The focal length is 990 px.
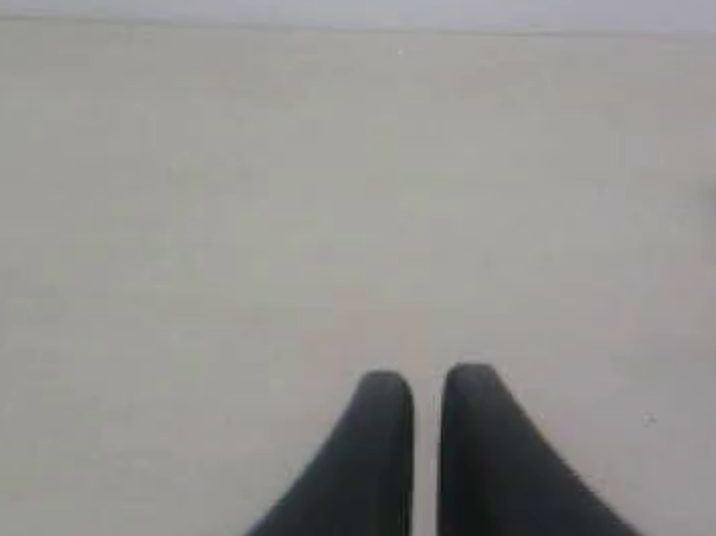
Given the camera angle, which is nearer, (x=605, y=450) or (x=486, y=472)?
(x=486, y=472)

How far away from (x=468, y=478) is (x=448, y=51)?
1.916 ft

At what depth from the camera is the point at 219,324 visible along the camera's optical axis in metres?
0.417

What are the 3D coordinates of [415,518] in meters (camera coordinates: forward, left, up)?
(0.106, -0.006, -0.026)

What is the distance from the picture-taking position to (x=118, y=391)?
384mm

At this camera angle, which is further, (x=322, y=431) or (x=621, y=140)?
(x=621, y=140)

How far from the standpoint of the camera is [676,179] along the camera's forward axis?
51.8 centimetres

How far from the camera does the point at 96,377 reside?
390mm

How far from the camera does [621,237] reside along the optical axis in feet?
1.551

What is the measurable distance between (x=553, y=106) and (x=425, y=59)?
96mm

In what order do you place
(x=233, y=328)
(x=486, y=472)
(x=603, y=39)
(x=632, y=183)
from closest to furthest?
(x=486, y=472) < (x=233, y=328) < (x=632, y=183) < (x=603, y=39)

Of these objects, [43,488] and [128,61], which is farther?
[128,61]

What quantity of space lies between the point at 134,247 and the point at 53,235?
0.039 meters

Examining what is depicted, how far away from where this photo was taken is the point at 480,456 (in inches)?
3.66

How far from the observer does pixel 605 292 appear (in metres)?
0.437

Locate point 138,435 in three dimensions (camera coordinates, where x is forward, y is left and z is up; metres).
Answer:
(0.366, 0.078, -0.059)

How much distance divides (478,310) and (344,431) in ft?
1.090

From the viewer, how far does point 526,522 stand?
0.081 m

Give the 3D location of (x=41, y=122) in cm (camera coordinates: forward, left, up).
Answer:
(55.7, 17.2, 8.0)

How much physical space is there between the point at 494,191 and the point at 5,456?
0.862 ft

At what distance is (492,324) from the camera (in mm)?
418

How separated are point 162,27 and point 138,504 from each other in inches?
16.12

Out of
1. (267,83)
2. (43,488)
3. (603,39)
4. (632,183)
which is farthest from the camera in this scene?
(603,39)
